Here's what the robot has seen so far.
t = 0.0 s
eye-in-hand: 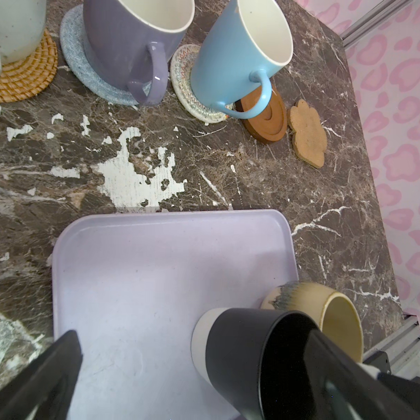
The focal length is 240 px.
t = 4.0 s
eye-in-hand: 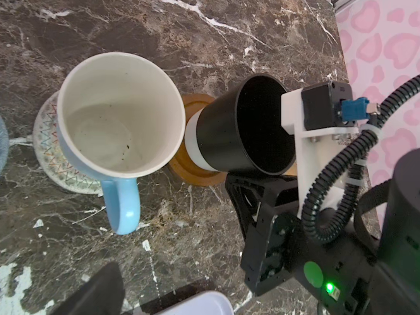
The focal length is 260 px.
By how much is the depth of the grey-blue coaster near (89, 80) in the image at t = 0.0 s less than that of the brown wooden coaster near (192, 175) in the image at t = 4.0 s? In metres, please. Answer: 0.067
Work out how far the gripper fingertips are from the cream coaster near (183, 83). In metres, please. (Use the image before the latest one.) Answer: 0.291
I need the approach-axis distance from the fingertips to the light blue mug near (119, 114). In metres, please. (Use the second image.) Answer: 0.187
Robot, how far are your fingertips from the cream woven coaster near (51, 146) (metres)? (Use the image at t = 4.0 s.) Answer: 0.225
